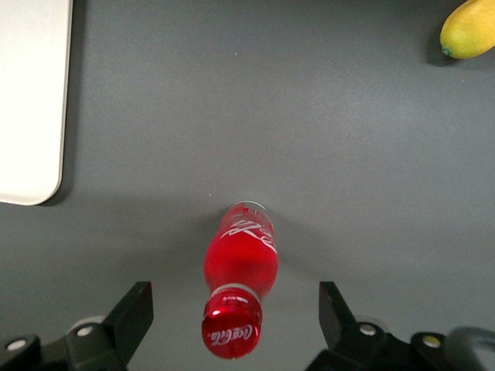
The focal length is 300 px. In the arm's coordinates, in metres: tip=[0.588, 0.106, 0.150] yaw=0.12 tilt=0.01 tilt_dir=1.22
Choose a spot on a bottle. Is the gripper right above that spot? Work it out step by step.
Bottle: pixel (241, 259)
Spot straight below the gripper: (232, 288)
Error right in the image: about 0.004 m
Error up in the image: about 0.008 m
Image right, in the arm's axes = (cos(yaw), sin(yaw)) = (cos(0.12), sin(0.12)) = (0.993, 0.120)
Image up, in the arm's axes = (-sin(yaw), cos(yaw)) = (-0.120, 0.993)
Move = error right * image right + error up * image up = 0.004 * (0.993, 0.120) + 0.008 * (-0.120, 0.993) = (0.003, 0.008) m
Goal = tip + move = (0.588, 0.106) + (0.003, 0.008) = (0.591, 0.114) m
Distance to move = sqrt(0.003^2 + 0.008^2) = 0.009 m
Lined up (within 0.02 m)? 0.009 < 0.02, so yes
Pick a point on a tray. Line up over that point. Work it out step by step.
Tray: pixel (32, 101)
Spot straight below the gripper: (232, 288)
Error right in the image: about -0.205 m
Error up in the image: about 0.124 m
Image right, in the arm's axes = (cos(yaw), sin(yaw)) = (cos(0.12), sin(0.12)) = (0.993, 0.120)
Image up, in the arm's axes = (-sin(yaw), cos(yaw)) = (-0.120, 0.993)
Move = error right * image right + error up * image up = -0.205 * (0.993, 0.120) + 0.124 * (-0.120, 0.993) = (-0.218, 0.099) m
Goal = tip + move = (0.588, 0.106) + (-0.218, 0.099) = (0.370, 0.205) m
Distance to move = sqrt((-0.218)^2 + 0.099^2) = 0.239 m
Already lined up (within 0.02 m)? 0.239 >= 0.02, so no
